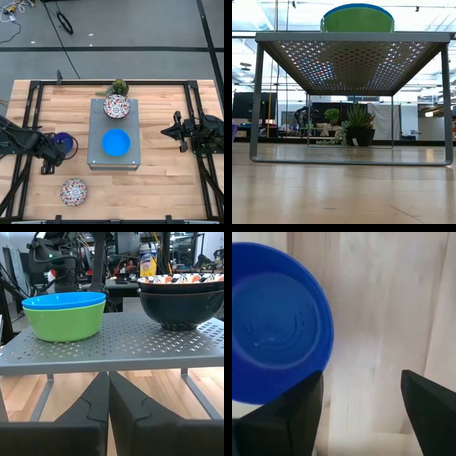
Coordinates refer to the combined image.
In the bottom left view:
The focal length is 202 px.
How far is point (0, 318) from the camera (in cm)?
73.6
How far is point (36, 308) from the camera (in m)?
0.243
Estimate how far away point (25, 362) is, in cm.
21.8
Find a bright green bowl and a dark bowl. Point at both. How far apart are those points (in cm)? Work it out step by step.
Bright green bowl: pixel (64, 319), depth ≈ 24.3 cm
Dark bowl: pixel (181, 304), depth ≈ 22.8 cm
Difference in the image plane ≈ 13.6 cm
Depth difference = 24.3 − 22.8 = 1.5 cm
Straight-line distance = √(difference in the image plane² + depth difference²) = √(13.6² + 1.5²) = 13.7 cm
